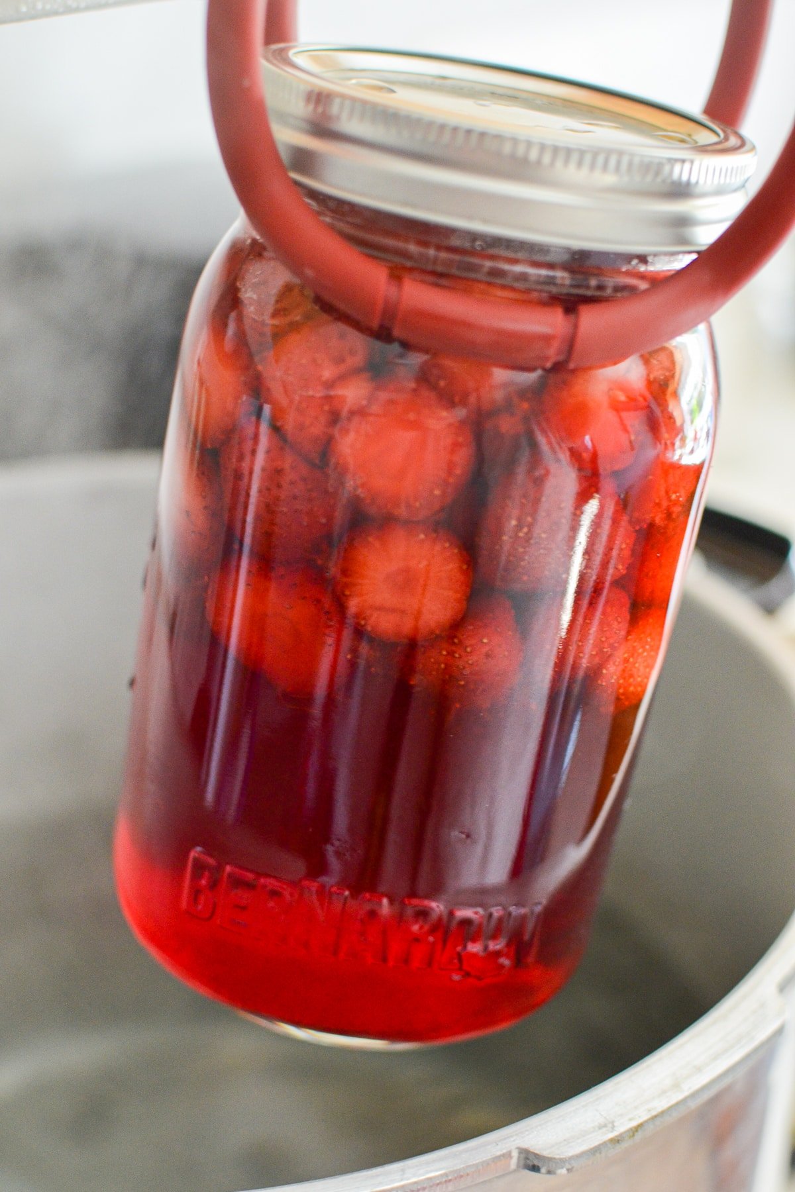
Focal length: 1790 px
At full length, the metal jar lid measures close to 4 inches.
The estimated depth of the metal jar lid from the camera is 13 inches.
